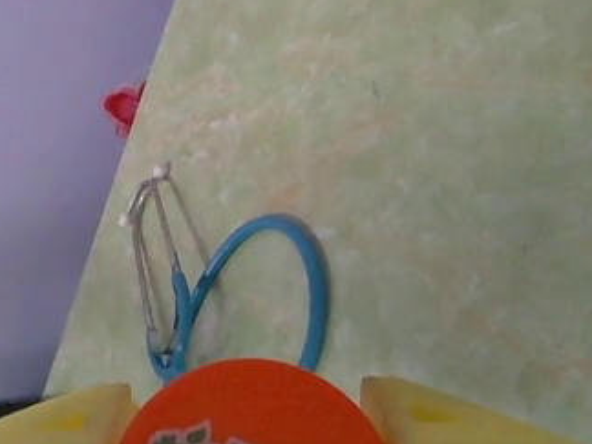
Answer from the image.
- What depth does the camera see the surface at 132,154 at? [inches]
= 24.9
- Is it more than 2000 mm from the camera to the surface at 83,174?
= Nope.
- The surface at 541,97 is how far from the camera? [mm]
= 325
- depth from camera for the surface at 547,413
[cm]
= 29.4
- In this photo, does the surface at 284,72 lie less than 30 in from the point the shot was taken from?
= Yep.
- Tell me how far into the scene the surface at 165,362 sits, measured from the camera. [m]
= 0.497
